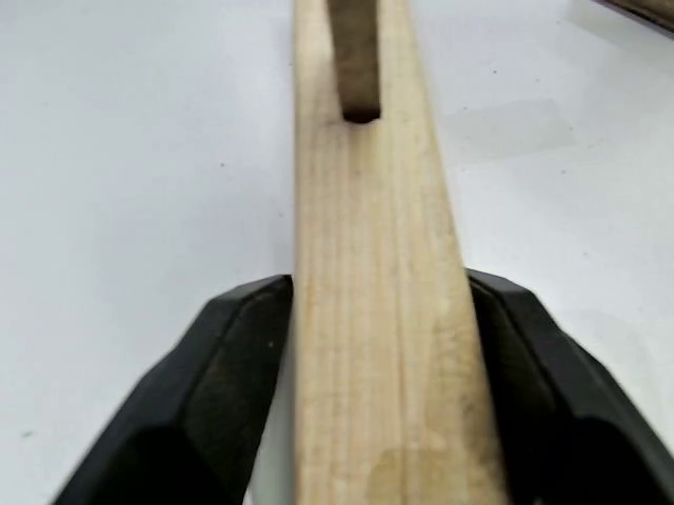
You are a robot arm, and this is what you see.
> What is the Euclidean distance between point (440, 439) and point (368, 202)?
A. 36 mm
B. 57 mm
B
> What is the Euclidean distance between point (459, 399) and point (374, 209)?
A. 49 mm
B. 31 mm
A
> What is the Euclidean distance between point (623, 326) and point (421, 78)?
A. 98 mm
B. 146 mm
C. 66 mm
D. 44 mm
A
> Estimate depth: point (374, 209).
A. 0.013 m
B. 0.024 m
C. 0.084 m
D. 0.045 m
C
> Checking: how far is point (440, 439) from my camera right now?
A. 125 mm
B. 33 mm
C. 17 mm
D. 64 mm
D
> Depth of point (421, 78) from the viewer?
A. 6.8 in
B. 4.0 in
B
